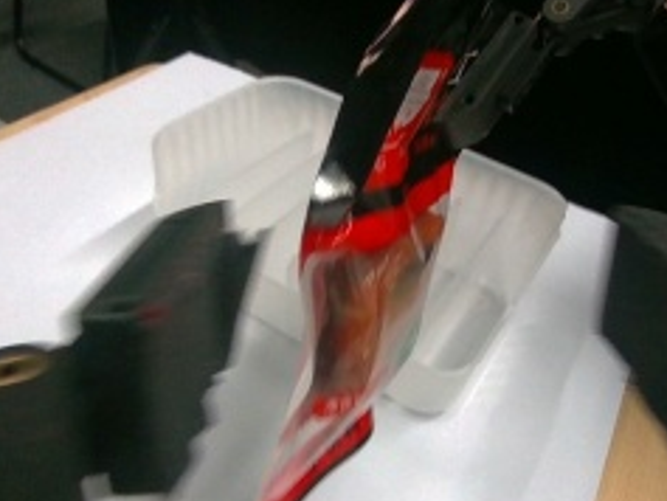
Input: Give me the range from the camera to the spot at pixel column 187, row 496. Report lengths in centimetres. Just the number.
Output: 30.7
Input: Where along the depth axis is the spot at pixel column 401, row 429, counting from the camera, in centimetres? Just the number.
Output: 34.6
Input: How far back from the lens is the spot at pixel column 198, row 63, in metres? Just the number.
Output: 0.647
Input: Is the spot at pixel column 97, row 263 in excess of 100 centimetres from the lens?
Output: nope
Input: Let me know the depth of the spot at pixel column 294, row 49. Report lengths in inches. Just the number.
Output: 51.3
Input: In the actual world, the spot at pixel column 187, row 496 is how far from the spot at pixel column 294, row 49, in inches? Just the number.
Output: 44.9
